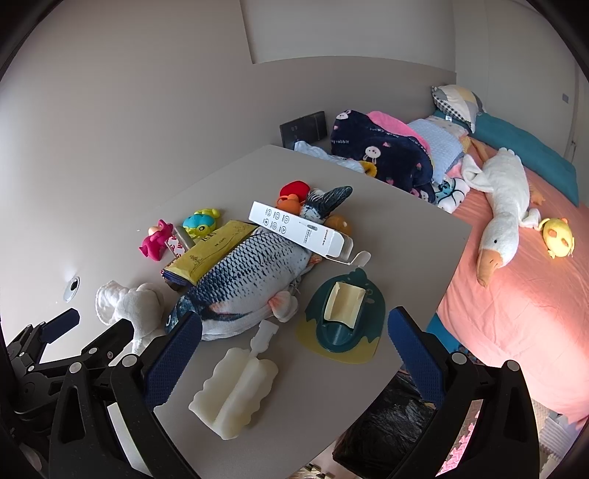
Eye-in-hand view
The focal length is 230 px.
Q: Let me know how far beyond the spot at (285,366) the spot at (452,122) sits along the viewing direction.
a. 40 centimetres
b. 18 centimetres
c. 8 centimetres
d. 88 centimetres
A: d
Q: what depth is the spot at (341,301) at
a. 19 centimetres
b. 12 centimetres
c. 8 centimetres
d. 30 centimetres
A: a
Q: How much more depth does the spot at (218,66) have than the spot at (302,273)?
a. 14 centimetres
b. 6 centimetres
c. 9 centimetres
A: c
Q: Estimate the distance between the camera and the spot at (219,61).
a. 16 centimetres
b. 7 centimetres
c. 4 centimetres
d. 33 centimetres
A: d
Q: How far does the spot at (356,405) lie from the point of view of this shot?
a. 43 centimetres
b. 16 centimetres
c. 26 centimetres
A: b
